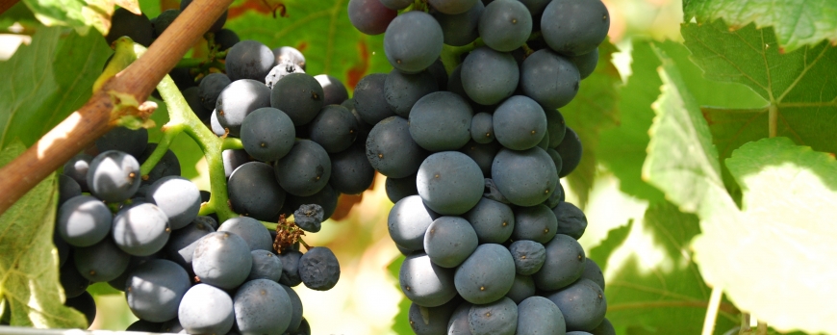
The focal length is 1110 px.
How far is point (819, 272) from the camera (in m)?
0.241
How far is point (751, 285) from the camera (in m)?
0.235
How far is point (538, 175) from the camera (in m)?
0.256
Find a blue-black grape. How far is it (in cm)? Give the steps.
Pixel: (449, 183)
Endpoints: (418, 172), (481, 193)
Size in pixels = √((481 − 418)² + (193 − 172)²) = 66 px
Physical size ≈ 1.5 cm
Distance from the camera = focal length × physical size ÷ size in pixels = 1110 × 1.5 ÷ 66 = 25.2 cm
